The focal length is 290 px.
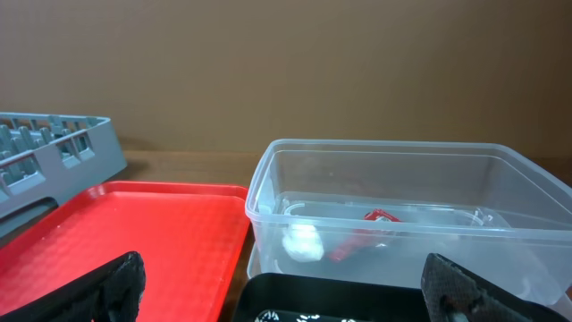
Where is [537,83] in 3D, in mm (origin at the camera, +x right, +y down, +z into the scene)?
(448, -134, 506)

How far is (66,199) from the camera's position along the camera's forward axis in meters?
0.472

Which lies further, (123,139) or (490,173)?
(123,139)

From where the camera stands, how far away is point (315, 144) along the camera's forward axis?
1.317ft

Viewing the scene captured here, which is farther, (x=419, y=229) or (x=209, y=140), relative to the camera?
(x=209, y=140)

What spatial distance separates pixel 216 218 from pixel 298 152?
0.151 metres

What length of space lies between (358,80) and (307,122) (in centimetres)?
12.4

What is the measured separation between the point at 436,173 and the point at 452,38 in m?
0.253

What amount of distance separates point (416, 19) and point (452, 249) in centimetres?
39.9

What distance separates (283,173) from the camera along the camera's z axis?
1.400 feet

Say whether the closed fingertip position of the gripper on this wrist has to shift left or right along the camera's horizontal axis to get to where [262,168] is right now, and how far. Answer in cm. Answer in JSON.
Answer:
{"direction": "left", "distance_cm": 2.4}

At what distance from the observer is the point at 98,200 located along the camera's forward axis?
1.549ft

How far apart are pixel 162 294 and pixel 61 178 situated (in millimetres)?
304

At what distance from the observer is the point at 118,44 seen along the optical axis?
56.0 cm

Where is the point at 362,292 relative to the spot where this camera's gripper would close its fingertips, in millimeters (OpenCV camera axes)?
(69, 82, 158)

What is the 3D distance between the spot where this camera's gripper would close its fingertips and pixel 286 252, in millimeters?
203

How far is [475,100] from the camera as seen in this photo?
531 mm

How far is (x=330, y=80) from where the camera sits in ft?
1.786

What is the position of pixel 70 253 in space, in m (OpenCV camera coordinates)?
(-0.268, 0.118, 0.361)

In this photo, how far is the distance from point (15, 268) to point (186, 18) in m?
0.451

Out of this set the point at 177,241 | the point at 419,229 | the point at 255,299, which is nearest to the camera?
the point at 419,229

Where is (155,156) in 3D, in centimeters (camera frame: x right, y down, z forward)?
(-27.7, -0.6, 62.4)

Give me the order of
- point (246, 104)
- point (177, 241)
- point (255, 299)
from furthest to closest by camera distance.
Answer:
1. point (246, 104)
2. point (177, 241)
3. point (255, 299)

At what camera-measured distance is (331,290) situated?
259mm

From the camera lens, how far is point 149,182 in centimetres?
49.1

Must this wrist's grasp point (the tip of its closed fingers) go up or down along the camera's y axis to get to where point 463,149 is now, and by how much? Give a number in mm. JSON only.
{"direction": "up", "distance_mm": 48}

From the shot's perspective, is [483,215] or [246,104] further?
[246,104]
